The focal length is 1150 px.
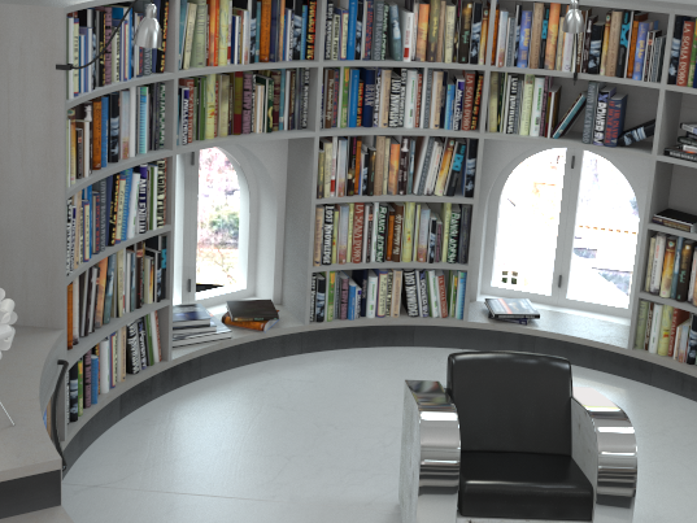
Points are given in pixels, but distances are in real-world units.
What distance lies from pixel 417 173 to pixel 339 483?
1973 millimetres

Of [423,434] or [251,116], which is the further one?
[251,116]

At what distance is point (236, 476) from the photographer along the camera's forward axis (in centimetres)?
522

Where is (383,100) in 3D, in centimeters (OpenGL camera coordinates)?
(19, 89, -628)

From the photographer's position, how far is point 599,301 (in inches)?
822

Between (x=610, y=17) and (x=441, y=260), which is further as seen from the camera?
(x=441, y=260)

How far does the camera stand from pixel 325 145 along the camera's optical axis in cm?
621

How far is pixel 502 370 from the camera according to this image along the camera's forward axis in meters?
4.84

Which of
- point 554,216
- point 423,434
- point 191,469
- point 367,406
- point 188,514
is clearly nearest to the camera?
point 423,434

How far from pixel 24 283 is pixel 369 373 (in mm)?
2164

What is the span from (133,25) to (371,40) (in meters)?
1.47

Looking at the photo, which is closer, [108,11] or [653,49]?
[108,11]

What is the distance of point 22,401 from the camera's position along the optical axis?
167 inches

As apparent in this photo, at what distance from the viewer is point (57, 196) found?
4.72m

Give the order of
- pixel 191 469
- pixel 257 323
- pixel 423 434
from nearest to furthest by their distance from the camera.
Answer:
pixel 423 434
pixel 191 469
pixel 257 323

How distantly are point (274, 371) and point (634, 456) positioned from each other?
7.89 ft

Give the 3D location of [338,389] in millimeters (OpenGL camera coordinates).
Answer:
(-55, -670, -6127)

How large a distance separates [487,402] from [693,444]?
5.05ft

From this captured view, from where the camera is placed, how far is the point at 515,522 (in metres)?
4.42

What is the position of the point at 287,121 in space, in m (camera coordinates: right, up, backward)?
(-0.33, 0.75, -6.11)

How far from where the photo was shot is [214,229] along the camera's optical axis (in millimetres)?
27010

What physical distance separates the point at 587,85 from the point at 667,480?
2244mm

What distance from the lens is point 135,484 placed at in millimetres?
5104
